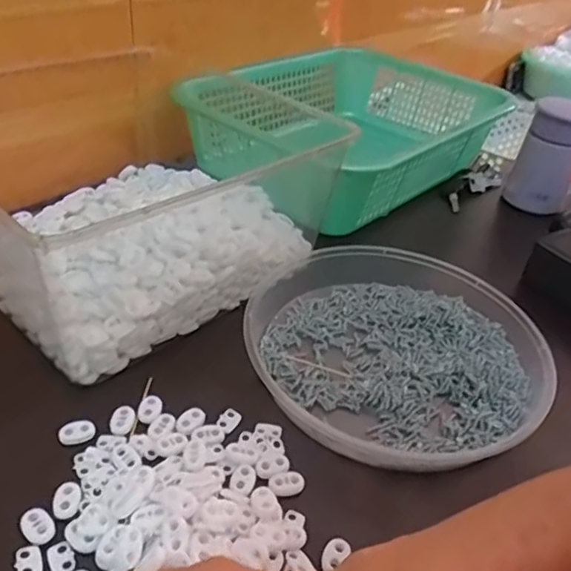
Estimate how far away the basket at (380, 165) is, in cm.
72.4
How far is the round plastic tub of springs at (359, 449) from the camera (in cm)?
46.6
